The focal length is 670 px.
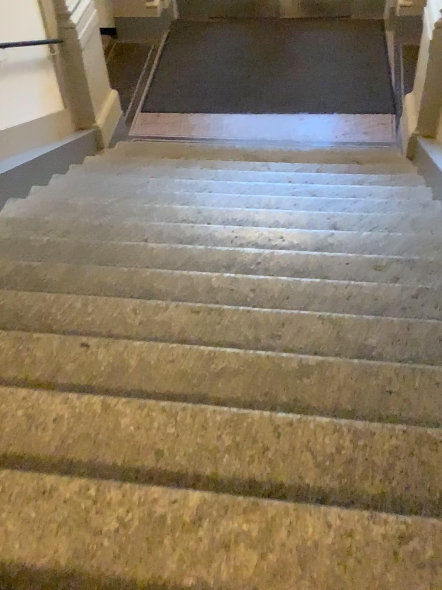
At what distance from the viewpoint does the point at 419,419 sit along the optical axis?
6.45 ft

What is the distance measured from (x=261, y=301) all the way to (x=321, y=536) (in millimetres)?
1347

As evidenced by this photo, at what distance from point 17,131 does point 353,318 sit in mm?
2881

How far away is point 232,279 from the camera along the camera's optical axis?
116 inches

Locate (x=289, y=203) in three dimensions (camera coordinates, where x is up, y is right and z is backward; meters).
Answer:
(0.56, 0.42, -4.12)

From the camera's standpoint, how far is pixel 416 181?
4.58 metres

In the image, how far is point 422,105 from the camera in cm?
476

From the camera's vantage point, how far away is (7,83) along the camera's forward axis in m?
4.27

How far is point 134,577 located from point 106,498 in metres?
0.20

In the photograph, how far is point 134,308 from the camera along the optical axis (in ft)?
8.71

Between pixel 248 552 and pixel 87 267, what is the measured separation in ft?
5.99

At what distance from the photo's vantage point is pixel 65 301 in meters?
2.68

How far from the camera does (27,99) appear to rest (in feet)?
15.0

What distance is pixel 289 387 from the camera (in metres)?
2.12

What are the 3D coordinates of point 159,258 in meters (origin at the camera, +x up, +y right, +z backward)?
(0.18, -0.29, -3.17)

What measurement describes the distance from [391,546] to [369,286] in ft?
5.21

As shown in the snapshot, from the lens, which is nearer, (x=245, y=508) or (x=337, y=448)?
(x=245, y=508)

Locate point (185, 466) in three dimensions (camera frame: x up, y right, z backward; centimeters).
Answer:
(-45, -9, -180)

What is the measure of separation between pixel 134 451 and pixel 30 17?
381cm
